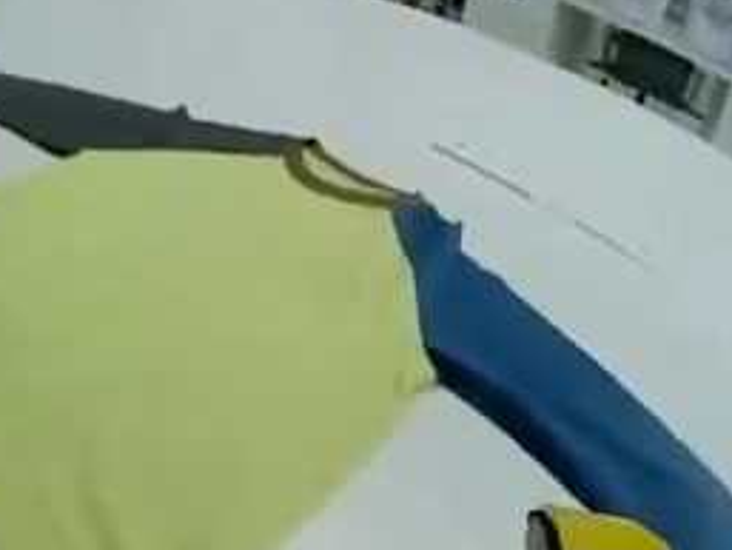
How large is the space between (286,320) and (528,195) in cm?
34.0

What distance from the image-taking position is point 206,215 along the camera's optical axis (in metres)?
0.45

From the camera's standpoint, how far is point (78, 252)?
0.38 meters

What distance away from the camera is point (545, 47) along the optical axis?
2319mm

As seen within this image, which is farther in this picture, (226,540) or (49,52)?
(49,52)

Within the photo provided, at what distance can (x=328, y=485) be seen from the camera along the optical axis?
294mm

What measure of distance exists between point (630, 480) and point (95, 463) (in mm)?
313

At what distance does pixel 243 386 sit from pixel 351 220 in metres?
0.20

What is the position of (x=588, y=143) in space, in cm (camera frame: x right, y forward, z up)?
(31.7, 78.4, 17.1)

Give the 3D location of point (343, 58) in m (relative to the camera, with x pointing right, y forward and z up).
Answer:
(-0.021, 0.836, 0.310)

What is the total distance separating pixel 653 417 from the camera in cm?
38.9

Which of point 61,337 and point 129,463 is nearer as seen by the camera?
point 129,463

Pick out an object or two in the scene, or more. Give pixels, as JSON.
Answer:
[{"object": "white table", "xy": [699, 257]}]

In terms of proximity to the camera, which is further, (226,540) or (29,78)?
(29,78)

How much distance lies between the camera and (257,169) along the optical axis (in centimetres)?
52.4

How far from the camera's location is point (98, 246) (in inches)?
15.43

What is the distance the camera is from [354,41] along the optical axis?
91.8 cm

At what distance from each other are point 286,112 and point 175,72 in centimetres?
16.5
